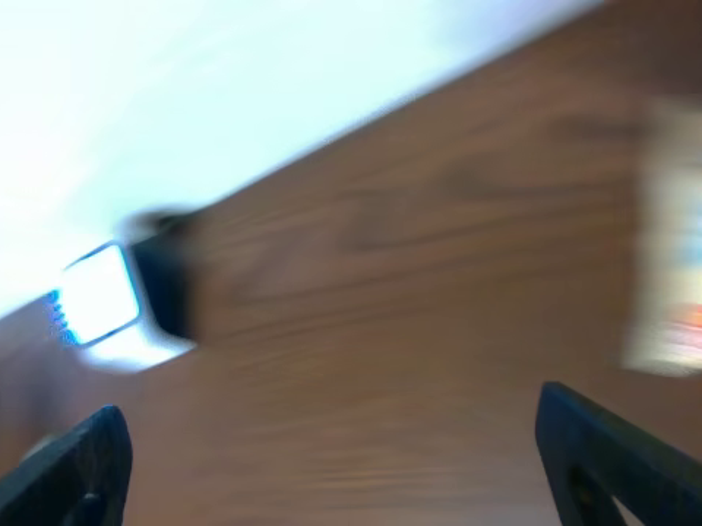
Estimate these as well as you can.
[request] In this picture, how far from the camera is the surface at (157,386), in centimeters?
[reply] 49.2 cm
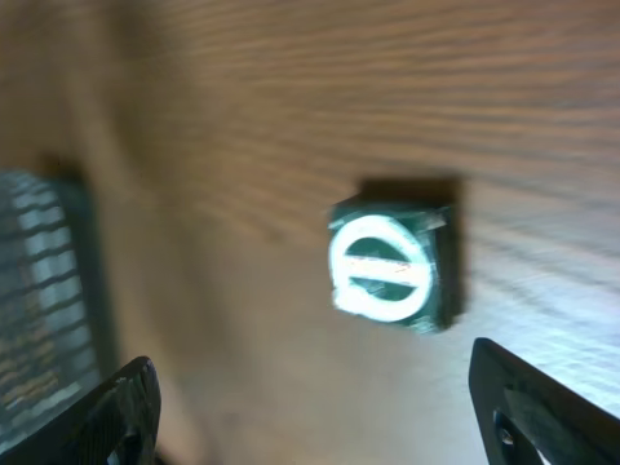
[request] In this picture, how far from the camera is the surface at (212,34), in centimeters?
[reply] 29.5 cm
